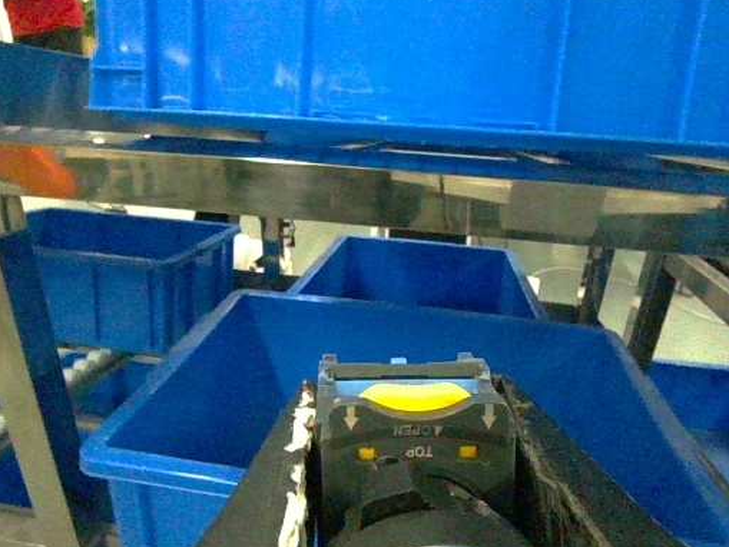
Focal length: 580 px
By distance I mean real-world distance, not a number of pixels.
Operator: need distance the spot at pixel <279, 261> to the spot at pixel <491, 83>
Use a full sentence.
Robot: The distance of the spot at pixel <279, 261> from the spot at pixel <491, 83> is about 0.933 m.
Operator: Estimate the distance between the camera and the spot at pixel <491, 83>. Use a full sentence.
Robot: The range from the camera to the spot at pixel <491, 83> is 0.301 m.
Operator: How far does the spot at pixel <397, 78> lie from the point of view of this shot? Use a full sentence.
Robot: The distance between the lens and the spot at pixel <397, 78> is 0.307 m.
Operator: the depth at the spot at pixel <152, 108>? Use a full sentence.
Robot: From where the picture was taken, the spot at pixel <152, 108> is about 0.321 m away.
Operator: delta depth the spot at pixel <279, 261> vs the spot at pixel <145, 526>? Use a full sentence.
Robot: The depth of the spot at pixel <279, 261> exceeds that of the spot at pixel <145, 526> by 0.791 m.
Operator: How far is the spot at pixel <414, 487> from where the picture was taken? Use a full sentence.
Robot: The distance from the camera to the spot at pixel <414, 487> is 0.075 m.
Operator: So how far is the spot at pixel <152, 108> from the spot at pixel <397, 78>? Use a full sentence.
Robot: Between the spot at pixel <152, 108> and the spot at pixel <397, 78>, the distance is 0.138 m.
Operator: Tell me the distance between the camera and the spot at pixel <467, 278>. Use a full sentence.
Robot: Looking through the camera, the spot at pixel <467, 278> is about 1.165 m away.
